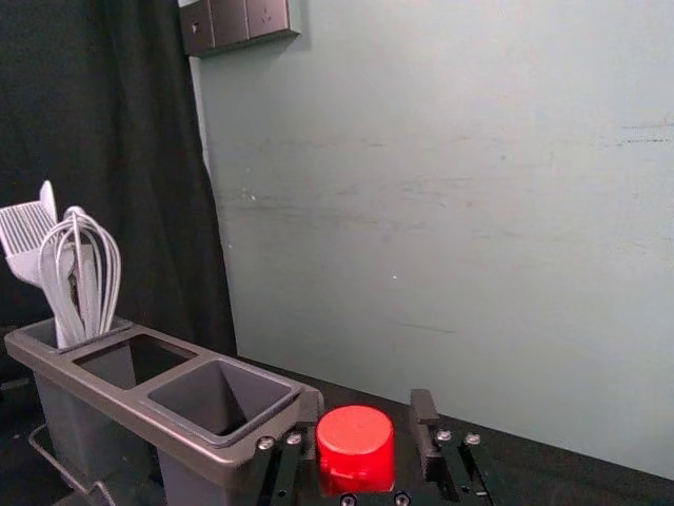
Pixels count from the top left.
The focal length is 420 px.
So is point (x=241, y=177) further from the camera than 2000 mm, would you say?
No
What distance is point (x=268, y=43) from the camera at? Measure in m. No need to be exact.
I'd say 0.76 m.
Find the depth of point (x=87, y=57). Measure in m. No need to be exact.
About 0.75 m.
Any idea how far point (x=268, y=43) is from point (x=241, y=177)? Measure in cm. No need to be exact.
That's roughly 27 cm.
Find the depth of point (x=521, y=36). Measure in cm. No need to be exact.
56 cm, roughly.
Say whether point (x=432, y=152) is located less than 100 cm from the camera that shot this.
Yes
